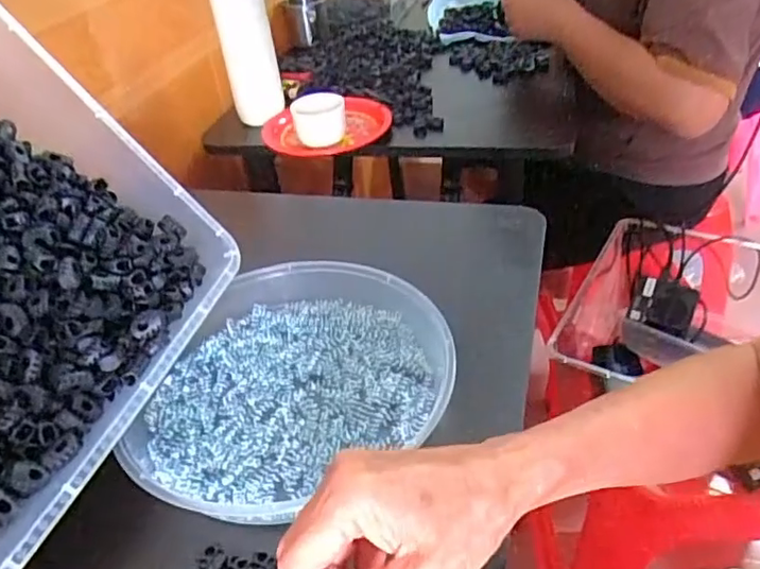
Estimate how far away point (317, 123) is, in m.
0.770
